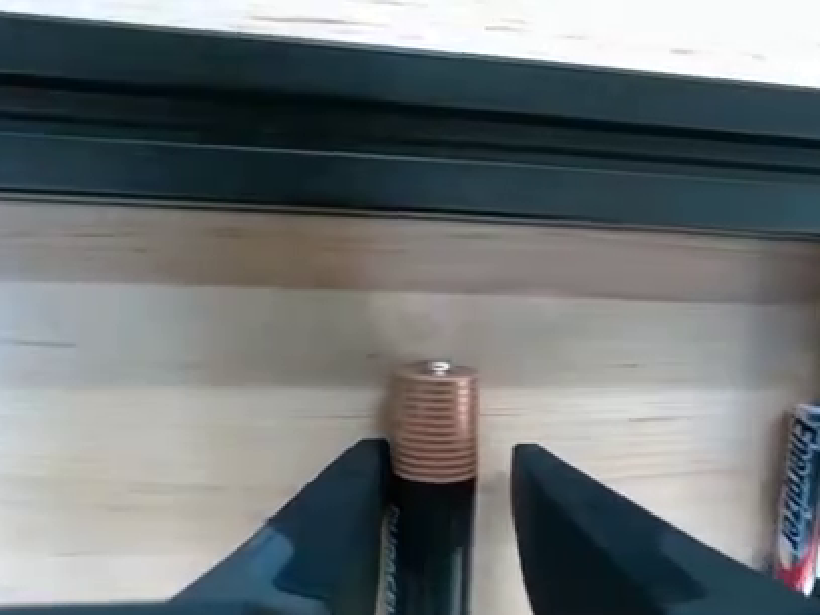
the copper-topped battery left/right from fingers	5mm to the left.
estimated depth of the copper-topped battery	96mm.
Gripper-view vertical move to the copper-topped battery	Up.
